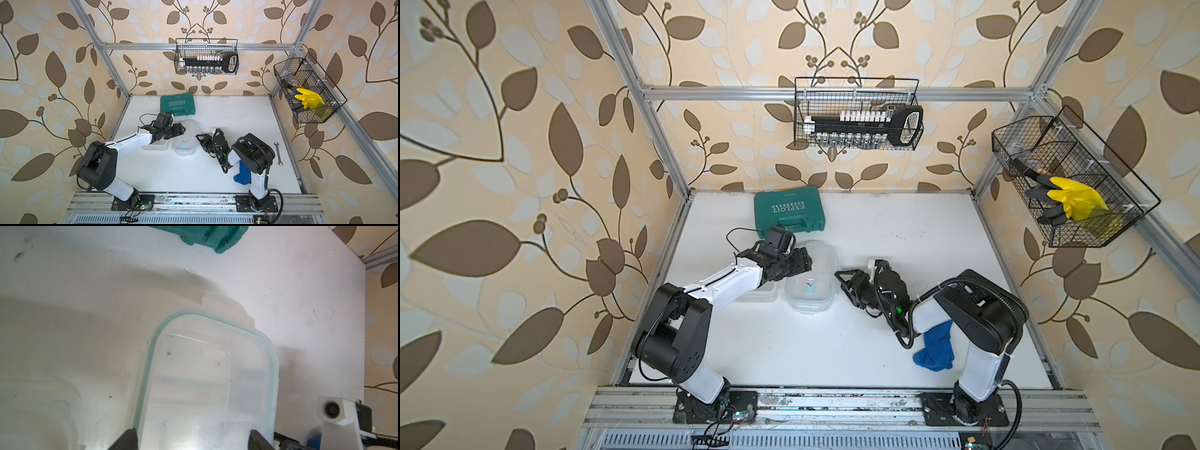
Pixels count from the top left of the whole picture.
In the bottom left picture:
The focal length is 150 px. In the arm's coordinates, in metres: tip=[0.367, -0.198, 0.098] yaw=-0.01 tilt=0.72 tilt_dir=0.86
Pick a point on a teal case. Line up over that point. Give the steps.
Teal case: at (199, 234)
Where the gripper would land: (156, 406)
Error right in the picture: about 0.034 m
Error up in the picture: about 0.177 m
Picture right, in the arm's axes = (cos(yaw), sin(yaw)) = (cos(-0.01), sin(-0.01)) = (1.000, -0.010)
Picture up, in the arm's axes = (-sin(yaw), cos(yaw)) = (0.010, 1.000)
Move = error right * picture right + error up * picture up = 0.034 * (1.000, -0.010) + 0.177 * (0.010, 1.000) = (0.036, 0.177) m
New position = tip + move = (0.367, -0.198) + (0.036, 0.177) = (0.403, -0.021) m
Length of the move = sqrt(0.036^2 + 0.177^2) = 0.181 m
Lined up to begin with (within 0.02 m)? 0.181 >= 0.02, so no
